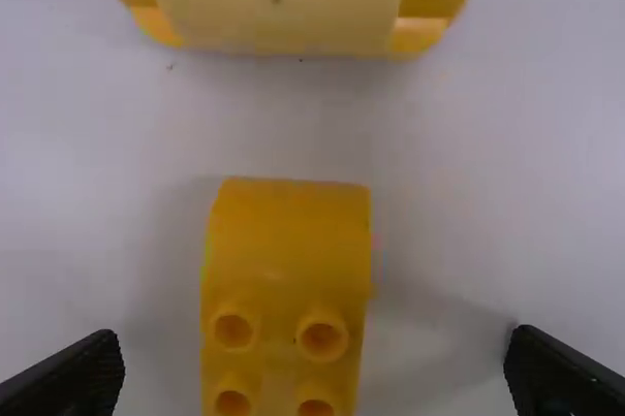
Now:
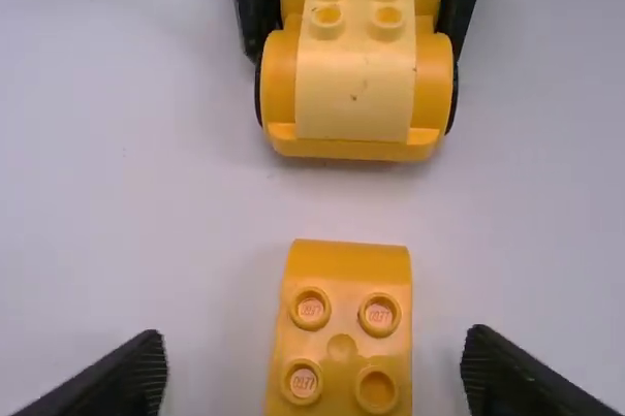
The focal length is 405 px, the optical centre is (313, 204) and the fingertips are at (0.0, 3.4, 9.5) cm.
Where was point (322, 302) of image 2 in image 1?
[249, 320]
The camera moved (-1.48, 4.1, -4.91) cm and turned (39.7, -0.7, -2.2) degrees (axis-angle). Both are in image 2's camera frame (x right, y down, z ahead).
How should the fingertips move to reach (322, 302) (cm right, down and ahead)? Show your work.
Match in image 1: (249, 320)
Lens distortion: small
Without the rotation = (249, 320) rotated by (-39.7, 0.7, 2.2) degrees = (196, 790)
Shift in y = 790 − 302 = 488 px
Pixels from centre = 790 − 204 = 586 px
Depth = (focal length × move down − pixels from centre × move ahead) ÷ shift = (405 × 4.1 − 586 × (-4.91)) ÷ 488 = (1660.5 − (-2877.26)) ÷ 488 = 4537.76 ÷ 488 = 9.3 cm
Right of the camera = (x − centre x) × depth ÷ focal length = (322 − 313) × 9.3 ÷ 405 = 0.2 cm
Down from the camera = (y − centre y) × depth ÷ focal length = (302 − 204) × 9.3 ÷ 405 = 2.3 cm
Offset = (right, down, depth) − fingertips = (0.2, 2.3, 9.3) − (0.0, 3.4, 9.5) = (0.2, -1.1, -0.2) cm
Between the fingers? maybe
